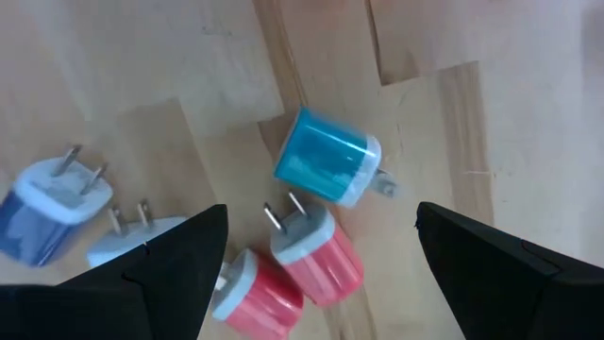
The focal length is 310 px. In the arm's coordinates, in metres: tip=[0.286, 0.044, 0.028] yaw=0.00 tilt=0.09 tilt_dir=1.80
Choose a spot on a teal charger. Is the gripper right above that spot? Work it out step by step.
Teal charger: at (326, 170)
Spot straight below the gripper: (328, 205)
Gap right in the picture ≈ -0.002 m
Gap up in the picture ≈ 0.015 m
Picture right, in the arm's axes = (cos(yaw), sin(yaw)) = (cos(0.00), sin(0.00)) = (1.000, 0.000)
Picture up, in the arm's axes = (-sin(yaw), cos(yaw)) = (0.000, 1.000)
Move = gap right × picture right + gap up × picture up = -0.002 × (1.000, 0.000) + 0.015 × (0.000, 1.000) = (-0.002, 0.015) m
New position = tip + move = (0.286, 0.044) + (-0.002, 0.015) = (0.284, 0.059) m
Length of the move = √((-0.002)² + 0.015²) = 0.015 m
Lined up (within 0.02 m)? 0.015 < 0.02, so yes
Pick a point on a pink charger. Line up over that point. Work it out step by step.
Pink charger: at (316, 249)
Spot straight below the gripper: (328, 205)
Gap right in the picture ≈ -0.005 m
Gap up in the picture ≈ -0.020 m
Picture right, in the arm's axes = (cos(yaw), sin(yaw)) = (cos(0.00), sin(0.00)) = (1.000, 0.000)
Picture up, in the arm's axes = (-sin(yaw), cos(yaw)) = (0.000, 1.000)
Move = gap right × picture right + gap up × picture up = -0.005 × (1.000, 0.000) + (-0.020) × (0.000, 1.000) = (-0.005, -0.020) m
New position = tip + move = (0.286, 0.044) + (-0.005, -0.020) = (0.281, 0.024) m
Length of the move = √((-0.005)² + (-0.020)²) = 0.021 m
Lined up already (within 0.02 m)? 0.021 ≥ 0.02, so no
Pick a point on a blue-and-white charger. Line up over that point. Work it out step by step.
Blue-and-white charger: at (47, 208)
Spot straight below the gripper: (328, 205)
Gap right in the picture ≈ -0.113 m
Gap up in the picture ≈ -0.001 m
Picture right, in the arm's axes = (cos(yaw), sin(yaw)) = (cos(0.00), sin(0.00)) = (1.000, 0.000)
Picture up, in the arm's axes = (-sin(yaw), cos(yaw)) = (0.000, 1.000)
Move = gap right × picture right + gap up × picture up = -0.113 × (1.000, 0.000) + (-0.001) × (0.000, 1.000) = (-0.113, -0.001) m
New position = tip + move = (0.286, 0.044) + (-0.113, -0.001) = (0.173, 0.043) m
Length of the move = √((-0.113)² + (-0.001)²) = 0.113 m
Lined up already (within 0.02 m)? 0.113 ≥ 0.02, so no
